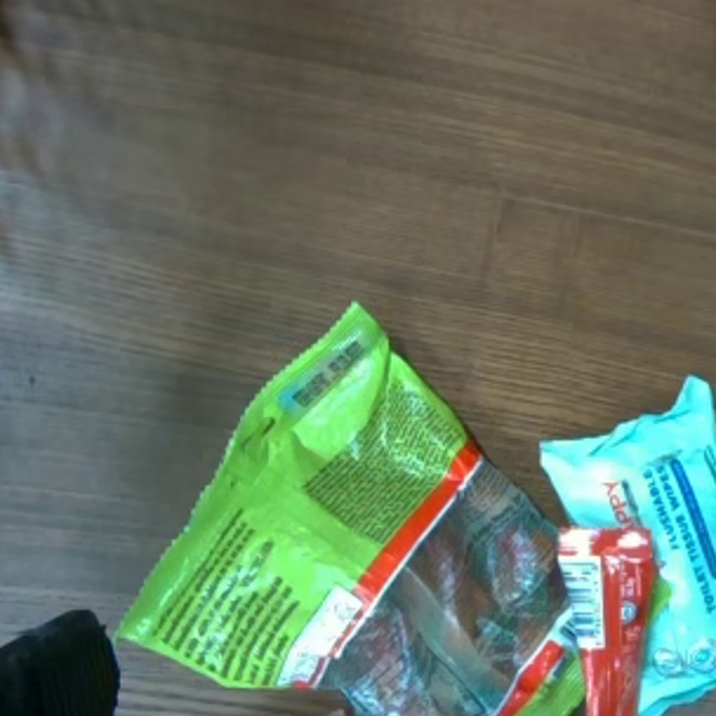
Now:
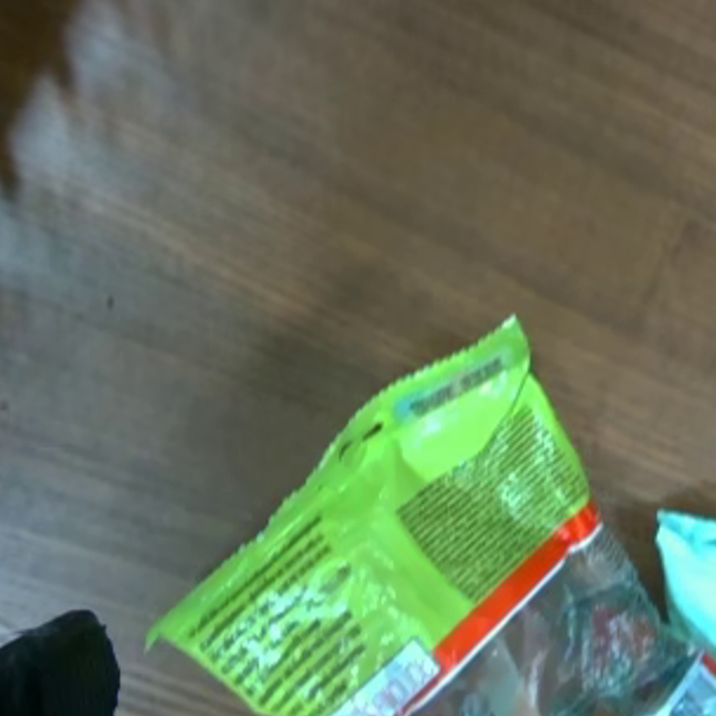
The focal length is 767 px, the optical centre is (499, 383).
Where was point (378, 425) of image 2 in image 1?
[270, 419]
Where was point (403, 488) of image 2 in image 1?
[306, 468]
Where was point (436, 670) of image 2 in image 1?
[360, 603]
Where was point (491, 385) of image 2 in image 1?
[361, 367]
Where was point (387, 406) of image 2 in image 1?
[271, 400]
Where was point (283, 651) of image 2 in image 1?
[232, 624]
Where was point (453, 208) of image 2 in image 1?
[302, 238]
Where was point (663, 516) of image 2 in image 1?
[544, 446]
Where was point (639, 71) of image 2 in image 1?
[431, 93]
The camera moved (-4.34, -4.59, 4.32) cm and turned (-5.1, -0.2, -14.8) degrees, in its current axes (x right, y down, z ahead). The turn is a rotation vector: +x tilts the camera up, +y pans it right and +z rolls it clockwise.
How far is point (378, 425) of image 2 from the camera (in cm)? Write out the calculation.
In image 1: (270, 419)
Lens distortion: small
Without the rotation = (270, 419) rotated by (5.1, 0.2, 14.8) degrees = (279, 292)
Shift in y = 292 − 425 = -133 px
Pixels from centre = 292 − 383 = -91 px
Depth = (focal length × move down − pixels from centre × move ahead) ÷ shift = (767 × (-4.59) − (-91) × 4.32) ÷ (-133) = (-3520.53 − (-393.12)) ÷ (-133) = -3127.41 ÷ (-133) = 23.5 cm
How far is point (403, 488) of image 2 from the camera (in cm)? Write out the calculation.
In image 1: (306, 468)
Lens distortion: small
Without the rotation = (306, 468) rotated by (5.1, 0.2, 14.8) degrees = (303, 349)
Shift in y = 349 − 488 = -139 px
Pixels from centre = 349 − 383 = -34 px
Depth = (focal length × move down − pixels from centre × move ahead) ÷ shift = (767 × (-4.59) − (-34) × 4.32) ÷ (-139) = (-3520.53 − (-146.88)) ÷ (-139) = -3373.65 ÷ (-139) = 24.3 cm
